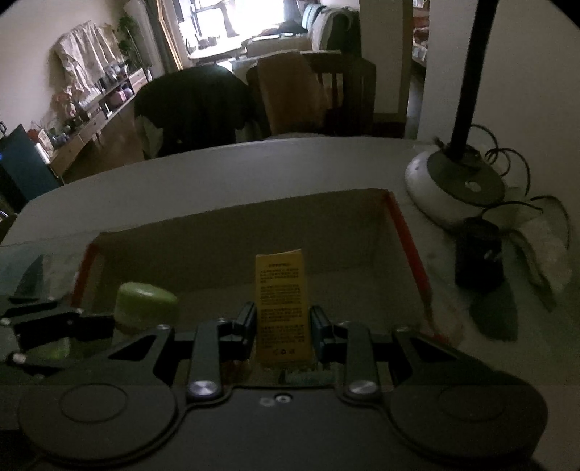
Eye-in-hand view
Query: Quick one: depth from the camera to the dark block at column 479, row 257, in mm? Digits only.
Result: 225
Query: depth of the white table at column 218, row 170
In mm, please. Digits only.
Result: 431
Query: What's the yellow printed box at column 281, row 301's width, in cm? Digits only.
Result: 2.5
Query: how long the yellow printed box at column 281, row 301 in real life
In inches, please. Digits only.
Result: 2.2
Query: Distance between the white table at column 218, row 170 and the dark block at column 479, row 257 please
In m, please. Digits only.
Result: 0.399
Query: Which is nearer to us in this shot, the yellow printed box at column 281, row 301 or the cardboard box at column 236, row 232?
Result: yellow printed box
